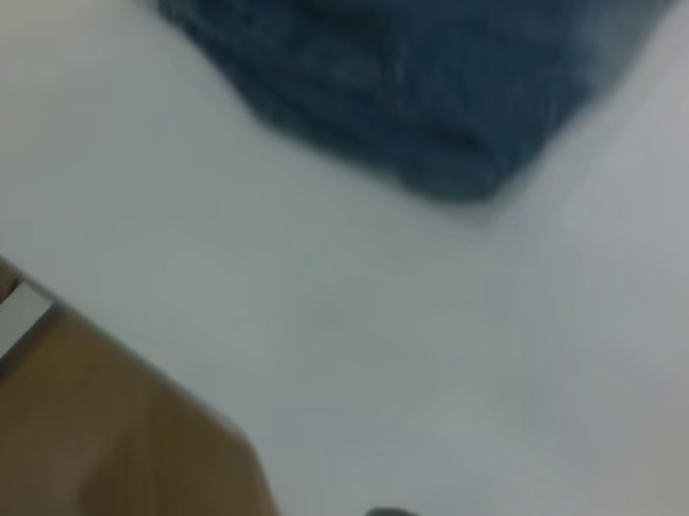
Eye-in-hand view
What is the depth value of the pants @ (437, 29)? Approximately 53.4 cm.
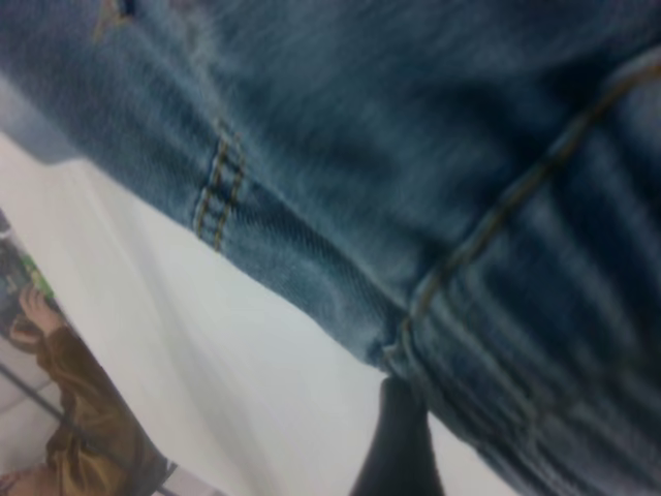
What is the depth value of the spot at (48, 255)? Approximately 68.9 cm.
